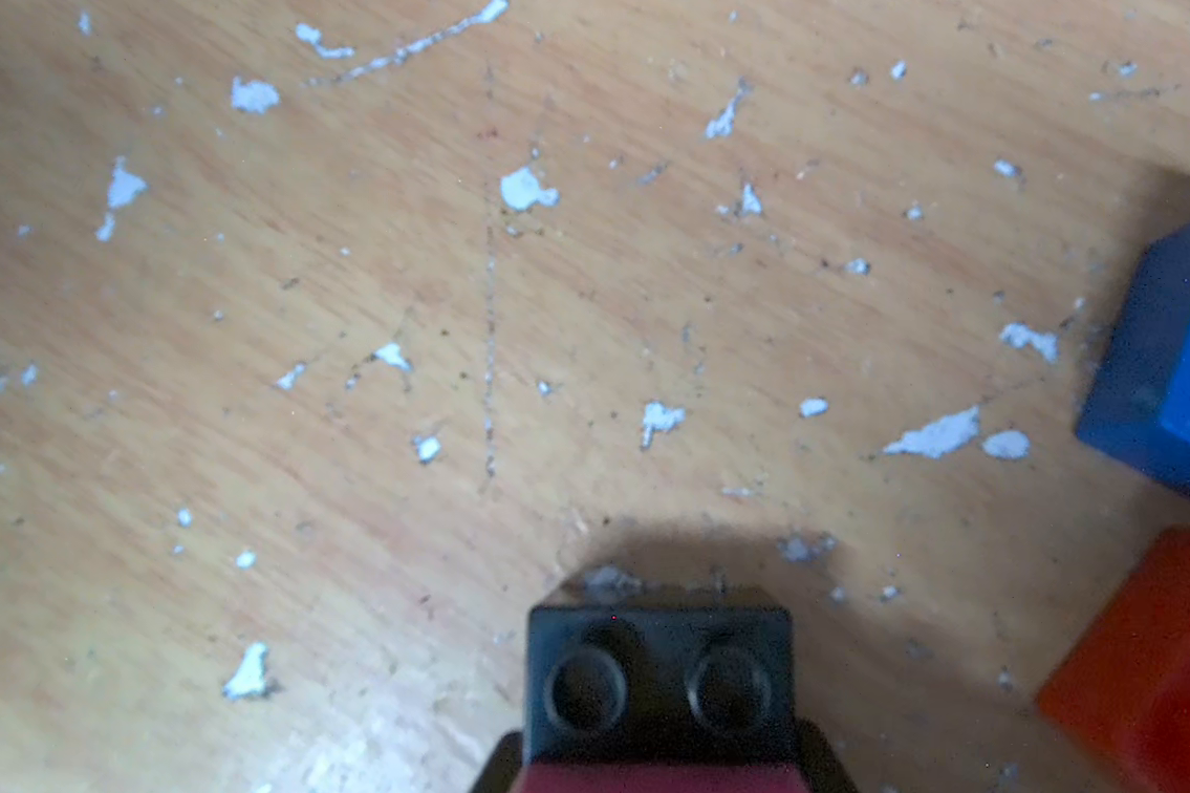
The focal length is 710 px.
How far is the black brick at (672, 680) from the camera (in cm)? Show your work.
Real size ≈ 3.1 cm
Edge pixels: (526, 680), (794, 680)
Size in pixels = 794 − 526 = 268 px
Distance from the camera = focal length × real size ÷ size in pixels = 710 × 3.1 ÷ 268 = 8.2 cm
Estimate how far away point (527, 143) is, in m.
0.115
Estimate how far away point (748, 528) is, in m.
0.103
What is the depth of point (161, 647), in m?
0.104
